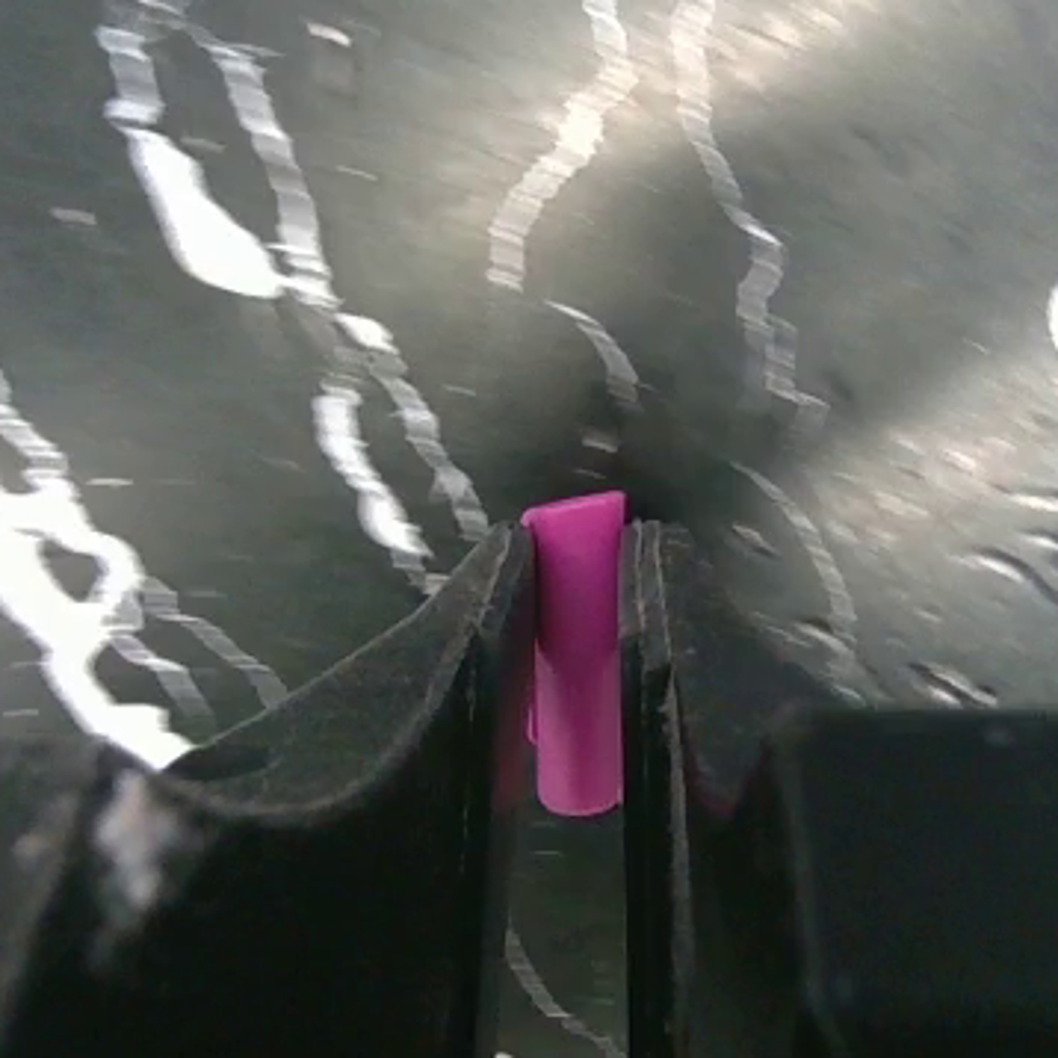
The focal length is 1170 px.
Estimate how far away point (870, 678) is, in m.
0.167
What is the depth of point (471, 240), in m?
0.158
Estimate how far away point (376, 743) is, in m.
0.076
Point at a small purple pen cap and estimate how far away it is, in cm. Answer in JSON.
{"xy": [577, 533], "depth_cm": 14.6}
